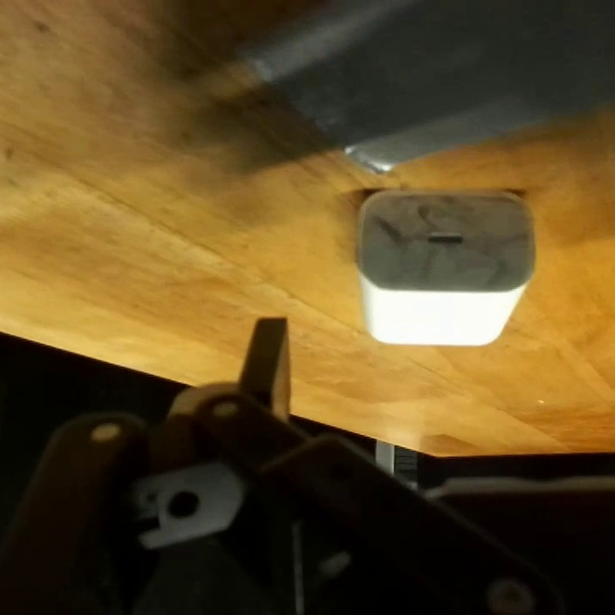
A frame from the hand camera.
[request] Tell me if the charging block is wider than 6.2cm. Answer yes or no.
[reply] no
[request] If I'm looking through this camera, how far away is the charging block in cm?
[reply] Roughly 14.5cm.
